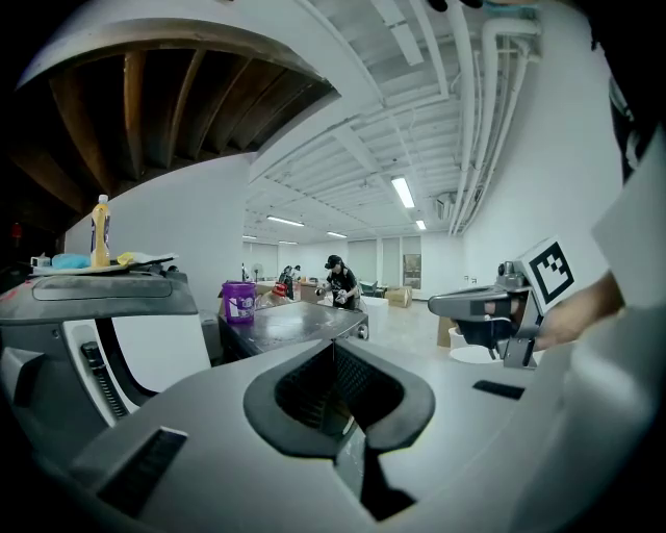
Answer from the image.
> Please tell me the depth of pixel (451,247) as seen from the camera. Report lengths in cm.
Roughly 431.9 cm.
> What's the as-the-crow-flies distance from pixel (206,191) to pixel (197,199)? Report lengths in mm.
It comes to 131 mm.
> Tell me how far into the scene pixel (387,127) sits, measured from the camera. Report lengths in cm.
It's about 136.3 cm away.
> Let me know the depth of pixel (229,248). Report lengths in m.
1.532 m, roughly.
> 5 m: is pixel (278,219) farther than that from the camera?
no
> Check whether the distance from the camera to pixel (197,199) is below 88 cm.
no
